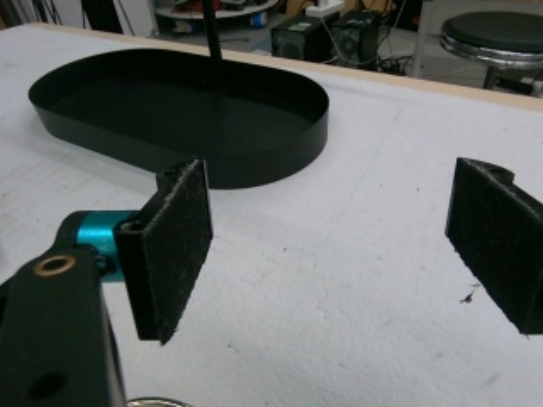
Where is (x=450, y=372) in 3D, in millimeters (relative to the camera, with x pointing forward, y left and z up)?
(156, -79, -75)

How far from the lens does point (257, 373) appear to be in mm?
166

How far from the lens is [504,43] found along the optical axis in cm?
81.9

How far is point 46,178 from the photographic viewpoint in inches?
11.68

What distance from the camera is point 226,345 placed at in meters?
0.177

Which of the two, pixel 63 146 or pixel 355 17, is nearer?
pixel 63 146

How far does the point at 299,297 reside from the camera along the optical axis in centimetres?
19.4

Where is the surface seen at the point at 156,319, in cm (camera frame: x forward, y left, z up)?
(7.8, 2.3, -2.4)

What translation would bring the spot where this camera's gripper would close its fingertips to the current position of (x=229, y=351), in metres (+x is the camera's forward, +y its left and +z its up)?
(0.063, 0.037, -0.063)

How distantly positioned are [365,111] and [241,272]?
215 millimetres

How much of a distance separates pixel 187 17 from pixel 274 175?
9.271ft

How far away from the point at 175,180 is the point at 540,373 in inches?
6.82

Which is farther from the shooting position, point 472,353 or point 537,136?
point 537,136

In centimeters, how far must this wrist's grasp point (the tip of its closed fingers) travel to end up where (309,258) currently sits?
10.5

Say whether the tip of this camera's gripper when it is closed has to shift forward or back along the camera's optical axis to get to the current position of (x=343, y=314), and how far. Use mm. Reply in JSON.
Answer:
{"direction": "forward", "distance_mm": 73}

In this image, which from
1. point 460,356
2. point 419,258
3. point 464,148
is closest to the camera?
point 460,356

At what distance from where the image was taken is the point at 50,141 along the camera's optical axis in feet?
1.121

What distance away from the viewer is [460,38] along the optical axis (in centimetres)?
87.9

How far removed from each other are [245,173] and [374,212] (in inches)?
3.63

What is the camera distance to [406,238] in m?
0.219

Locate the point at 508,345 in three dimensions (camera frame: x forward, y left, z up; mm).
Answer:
(163, -110, -66)

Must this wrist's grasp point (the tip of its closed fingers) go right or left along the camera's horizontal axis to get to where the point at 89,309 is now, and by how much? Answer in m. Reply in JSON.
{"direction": "left", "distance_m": 0.046}

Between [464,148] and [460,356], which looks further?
[464,148]

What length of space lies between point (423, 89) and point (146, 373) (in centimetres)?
37.3

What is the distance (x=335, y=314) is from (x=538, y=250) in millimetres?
127

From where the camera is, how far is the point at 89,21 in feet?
4.567

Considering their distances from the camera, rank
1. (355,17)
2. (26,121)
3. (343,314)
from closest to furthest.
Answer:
1. (343,314)
2. (26,121)
3. (355,17)
